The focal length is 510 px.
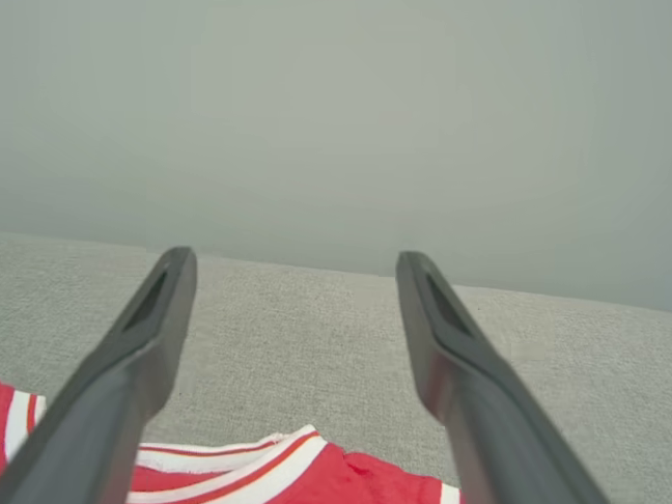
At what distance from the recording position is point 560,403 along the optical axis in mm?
332

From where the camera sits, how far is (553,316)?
427mm

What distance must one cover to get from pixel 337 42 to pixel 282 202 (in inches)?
8.10

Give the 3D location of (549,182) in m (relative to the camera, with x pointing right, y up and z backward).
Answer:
(0.233, 0.078, -0.585)

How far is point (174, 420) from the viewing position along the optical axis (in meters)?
0.279

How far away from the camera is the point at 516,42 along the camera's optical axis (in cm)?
51.6

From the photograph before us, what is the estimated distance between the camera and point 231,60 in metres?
0.557

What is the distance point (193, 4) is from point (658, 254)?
59.3 cm

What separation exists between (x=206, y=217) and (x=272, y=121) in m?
0.165

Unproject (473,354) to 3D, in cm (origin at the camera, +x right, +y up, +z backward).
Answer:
(2.1, -1.6, -8.3)

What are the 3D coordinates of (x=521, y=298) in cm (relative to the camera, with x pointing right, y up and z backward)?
(15.7, -3.9, -45.8)

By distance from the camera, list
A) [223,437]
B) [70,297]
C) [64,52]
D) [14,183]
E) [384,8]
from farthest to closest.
[14,183] > [64,52] > [384,8] > [70,297] > [223,437]

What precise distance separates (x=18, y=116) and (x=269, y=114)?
1.154ft

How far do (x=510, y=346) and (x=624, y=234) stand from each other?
0.314m

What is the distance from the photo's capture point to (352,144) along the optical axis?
58.9 centimetres

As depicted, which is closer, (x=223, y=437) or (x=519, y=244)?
(x=223, y=437)

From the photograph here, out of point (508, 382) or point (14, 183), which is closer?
point (508, 382)

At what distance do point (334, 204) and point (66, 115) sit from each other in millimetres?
367

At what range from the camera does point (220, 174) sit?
63.1 cm

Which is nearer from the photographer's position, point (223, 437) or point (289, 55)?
point (223, 437)

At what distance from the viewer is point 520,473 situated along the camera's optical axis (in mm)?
67

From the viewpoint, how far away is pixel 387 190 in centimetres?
61.3

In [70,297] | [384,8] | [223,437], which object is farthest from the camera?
[384,8]
